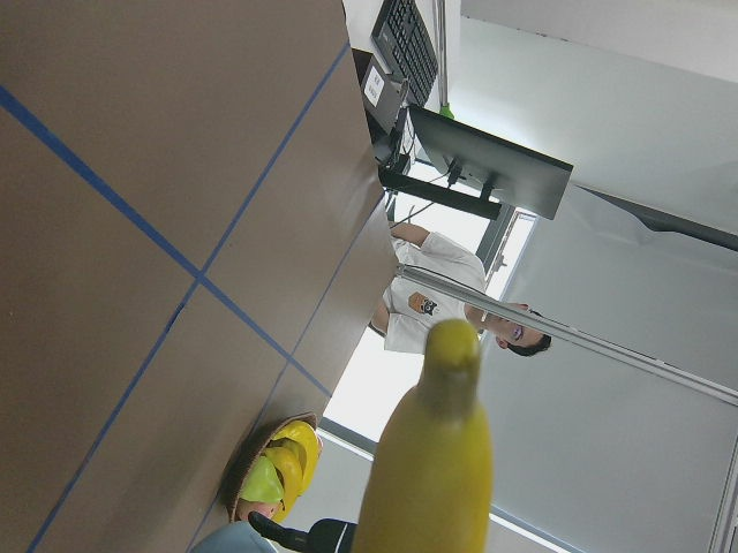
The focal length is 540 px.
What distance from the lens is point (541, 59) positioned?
7.429 ft

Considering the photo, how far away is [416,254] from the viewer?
222.6cm

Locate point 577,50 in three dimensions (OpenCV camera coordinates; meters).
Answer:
(0.835, -0.920, 2.146)

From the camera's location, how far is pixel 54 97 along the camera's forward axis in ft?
1.279

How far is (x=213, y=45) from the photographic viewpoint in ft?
1.699

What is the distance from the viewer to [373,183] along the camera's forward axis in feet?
3.469

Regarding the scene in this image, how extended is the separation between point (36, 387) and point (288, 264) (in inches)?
16.89

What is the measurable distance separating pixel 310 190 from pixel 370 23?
0.415 m

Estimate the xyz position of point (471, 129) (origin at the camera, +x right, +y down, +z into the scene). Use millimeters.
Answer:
(186, -273, 980)

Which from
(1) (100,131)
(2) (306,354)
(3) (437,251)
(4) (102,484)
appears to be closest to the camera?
(1) (100,131)

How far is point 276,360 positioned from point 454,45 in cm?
110.5

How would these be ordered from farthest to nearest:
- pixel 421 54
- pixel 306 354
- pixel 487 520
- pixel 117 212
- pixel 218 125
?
1. pixel 421 54
2. pixel 306 354
3. pixel 218 125
4. pixel 117 212
5. pixel 487 520

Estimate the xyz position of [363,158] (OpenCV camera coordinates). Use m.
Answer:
(-0.010, -0.219, 0.972)

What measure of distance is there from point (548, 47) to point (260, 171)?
76.14 inches

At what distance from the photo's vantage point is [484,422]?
5.77 inches

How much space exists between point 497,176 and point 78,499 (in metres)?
0.938

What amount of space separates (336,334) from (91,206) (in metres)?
0.784

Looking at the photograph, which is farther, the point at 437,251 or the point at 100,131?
the point at 437,251

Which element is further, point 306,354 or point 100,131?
point 306,354

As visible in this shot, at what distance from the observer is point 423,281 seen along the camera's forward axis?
1452 millimetres

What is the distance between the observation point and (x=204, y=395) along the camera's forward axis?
759mm

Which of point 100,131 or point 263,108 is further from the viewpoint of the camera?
point 263,108

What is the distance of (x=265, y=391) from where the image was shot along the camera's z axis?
0.953 meters
